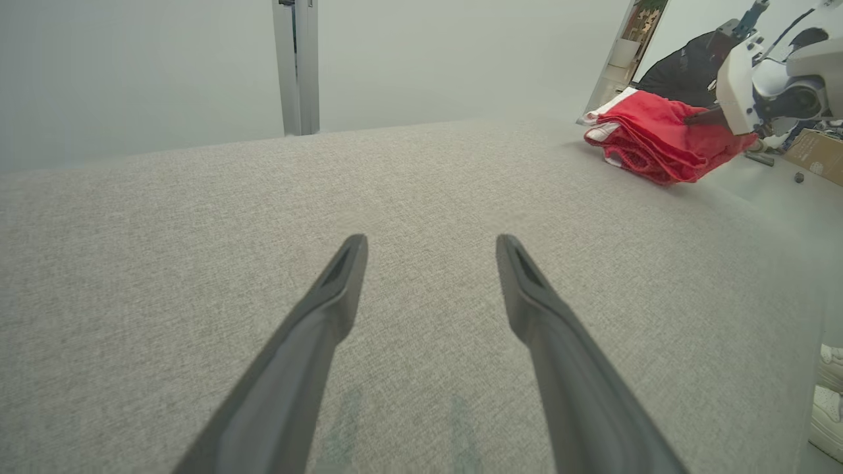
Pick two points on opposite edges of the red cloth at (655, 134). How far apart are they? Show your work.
Actual span ≈ 14.9 cm
Opposite edges: (605, 112), (722, 164)
Apparent span = √((722 − 605)² + (164 − 112)²) = 128 px
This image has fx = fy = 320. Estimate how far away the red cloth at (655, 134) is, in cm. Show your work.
Depth = focal length × actual span ÷ apparent span = 320 × 14.9 ÷ 128 = 37.2 cm
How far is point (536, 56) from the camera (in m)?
0.934
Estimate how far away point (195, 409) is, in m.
0.124
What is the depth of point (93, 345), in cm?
13.4
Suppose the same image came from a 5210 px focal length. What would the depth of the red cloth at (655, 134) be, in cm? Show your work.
Depth = focal length × actual span ÷ apparent span = 5210 × 14.9 ÷ 128 = 606.5 cm
